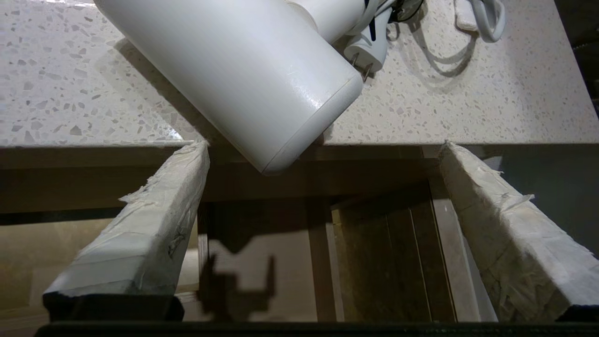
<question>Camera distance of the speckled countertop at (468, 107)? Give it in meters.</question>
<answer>0.242 meters.</answer>
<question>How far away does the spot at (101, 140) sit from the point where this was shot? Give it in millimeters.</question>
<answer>155 millimeters.</answer>
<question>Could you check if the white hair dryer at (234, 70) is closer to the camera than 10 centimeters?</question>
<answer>No.</answer>
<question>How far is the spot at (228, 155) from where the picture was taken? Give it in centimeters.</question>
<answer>18.8 centimeters.</answer>
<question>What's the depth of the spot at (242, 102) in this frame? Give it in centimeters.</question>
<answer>12.7 centimeters.</answer>
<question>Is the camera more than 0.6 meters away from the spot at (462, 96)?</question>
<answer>No.</answer>
